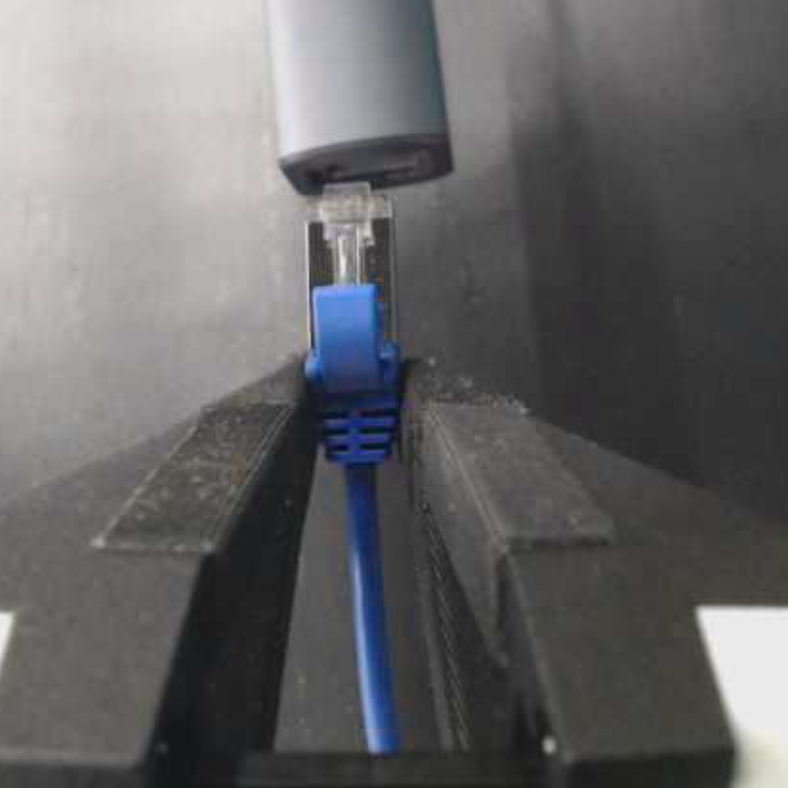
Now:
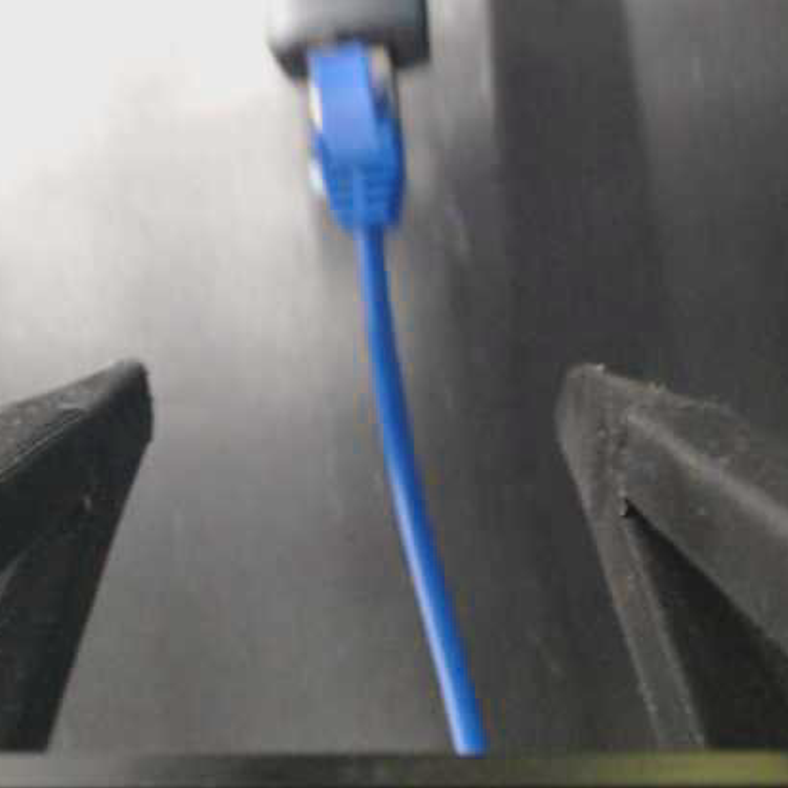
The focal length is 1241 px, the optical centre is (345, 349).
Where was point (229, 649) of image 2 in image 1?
out of view
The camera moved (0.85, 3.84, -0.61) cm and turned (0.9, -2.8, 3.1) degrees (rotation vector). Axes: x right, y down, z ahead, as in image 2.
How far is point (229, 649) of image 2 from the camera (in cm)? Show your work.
Match in image 1: out of view, so can't triangulate
Estimated depth ≈ 22.9 cm
